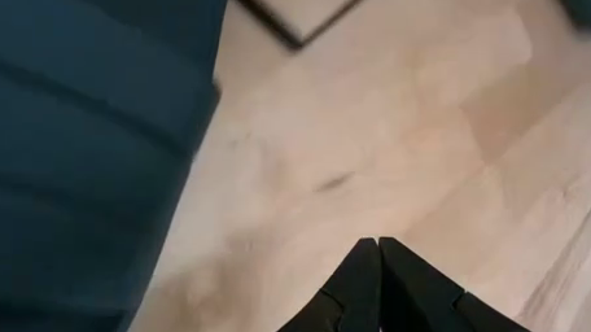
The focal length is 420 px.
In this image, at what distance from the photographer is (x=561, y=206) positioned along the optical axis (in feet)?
1.165

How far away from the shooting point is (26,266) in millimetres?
122

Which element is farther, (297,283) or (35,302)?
(297,283)

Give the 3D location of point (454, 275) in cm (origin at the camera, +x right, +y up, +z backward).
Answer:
(10.2, -7.0, -25.9)

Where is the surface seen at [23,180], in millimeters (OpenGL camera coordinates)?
(-78, -4, -127)

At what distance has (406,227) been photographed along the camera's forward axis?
0.794 ft

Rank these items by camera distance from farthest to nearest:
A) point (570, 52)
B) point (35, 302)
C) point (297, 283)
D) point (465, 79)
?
point (570, 52), point (465, 79), point (297, 283), point (35, 302)

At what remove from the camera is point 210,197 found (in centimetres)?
18.0

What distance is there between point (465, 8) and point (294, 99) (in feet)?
0.626

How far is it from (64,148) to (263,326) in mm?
106

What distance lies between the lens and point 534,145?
0.346 m

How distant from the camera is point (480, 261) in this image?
277 mm

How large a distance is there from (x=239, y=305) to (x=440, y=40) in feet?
0.740

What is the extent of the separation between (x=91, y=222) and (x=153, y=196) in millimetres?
21

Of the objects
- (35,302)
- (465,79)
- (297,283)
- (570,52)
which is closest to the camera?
(35,302)

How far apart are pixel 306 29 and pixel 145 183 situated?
127mm

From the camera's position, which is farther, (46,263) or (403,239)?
(403,239)

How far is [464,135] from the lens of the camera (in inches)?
11.44

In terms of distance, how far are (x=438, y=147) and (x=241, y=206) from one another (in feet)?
0.489

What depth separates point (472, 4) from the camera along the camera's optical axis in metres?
0.326

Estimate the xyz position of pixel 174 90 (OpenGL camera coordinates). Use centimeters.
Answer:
(-4.4, 2.8, -15.8)

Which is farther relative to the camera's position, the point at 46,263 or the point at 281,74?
the point at 281,74

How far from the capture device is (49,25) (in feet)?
0.457
